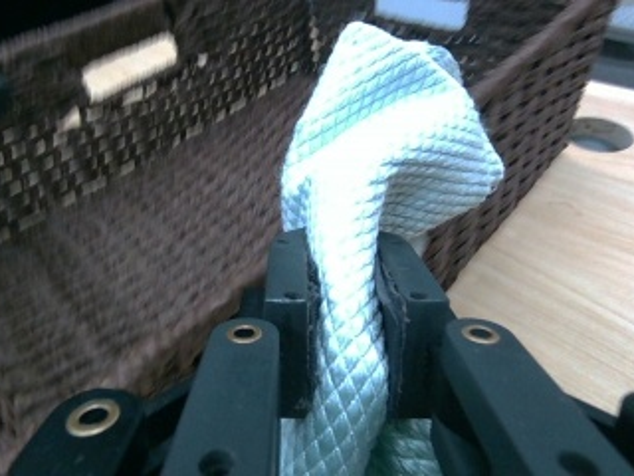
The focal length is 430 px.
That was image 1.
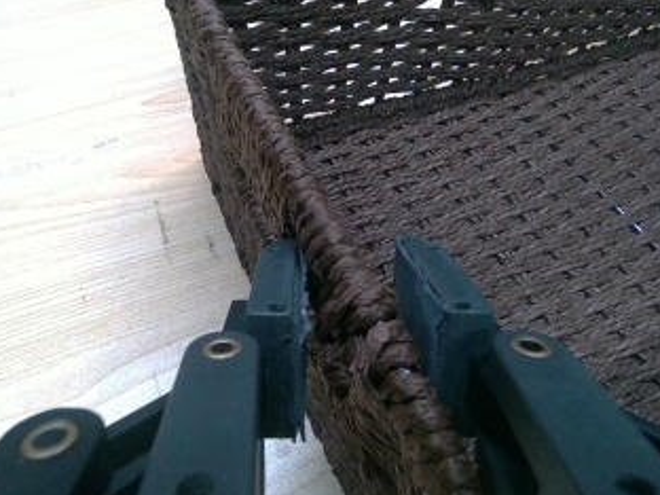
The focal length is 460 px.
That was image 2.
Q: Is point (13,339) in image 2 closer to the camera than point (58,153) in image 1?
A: yes
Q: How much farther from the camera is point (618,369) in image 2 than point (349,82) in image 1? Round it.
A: 4 inches
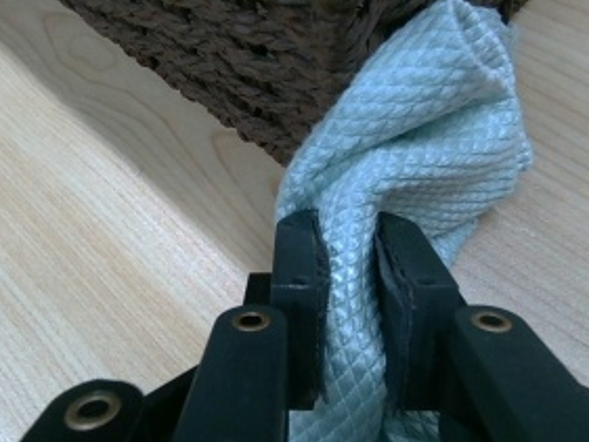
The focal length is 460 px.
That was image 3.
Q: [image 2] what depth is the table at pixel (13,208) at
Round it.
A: 9 inches
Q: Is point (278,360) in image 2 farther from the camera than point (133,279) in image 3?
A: no
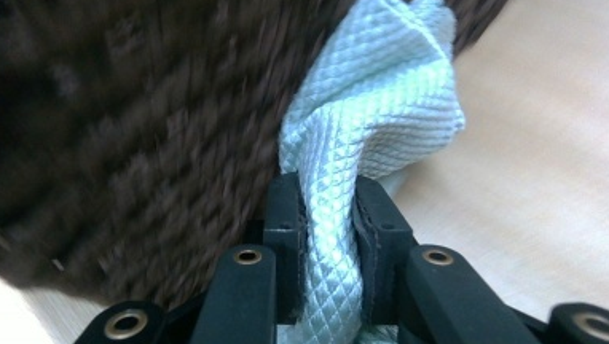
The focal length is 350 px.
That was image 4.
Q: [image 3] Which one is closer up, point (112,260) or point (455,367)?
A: point (455,367)
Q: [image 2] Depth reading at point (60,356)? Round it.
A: 7 inches
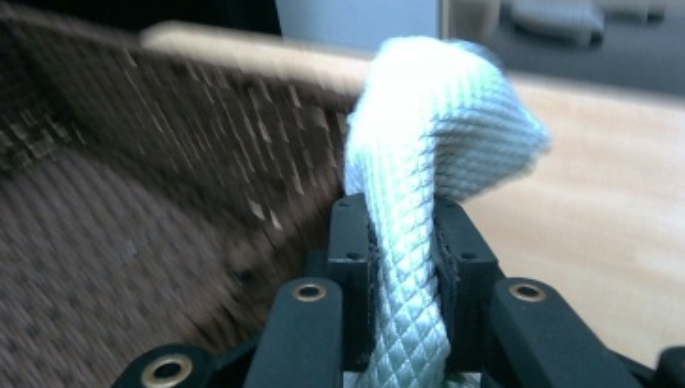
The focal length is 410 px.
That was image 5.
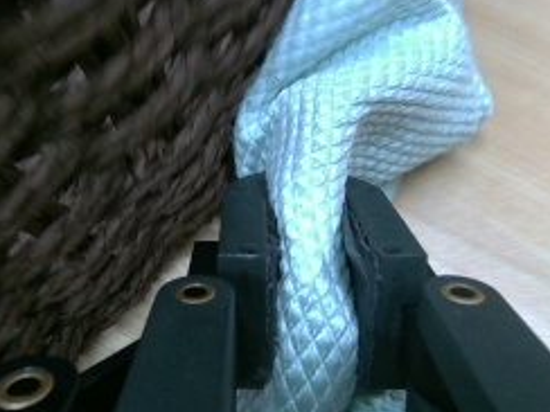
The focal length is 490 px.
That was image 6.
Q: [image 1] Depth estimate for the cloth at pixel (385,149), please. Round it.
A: 4 inches
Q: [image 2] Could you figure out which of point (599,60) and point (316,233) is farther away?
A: point (599,60)
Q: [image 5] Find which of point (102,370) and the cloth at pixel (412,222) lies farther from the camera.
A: point (102,370)
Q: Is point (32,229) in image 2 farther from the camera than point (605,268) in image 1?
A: no
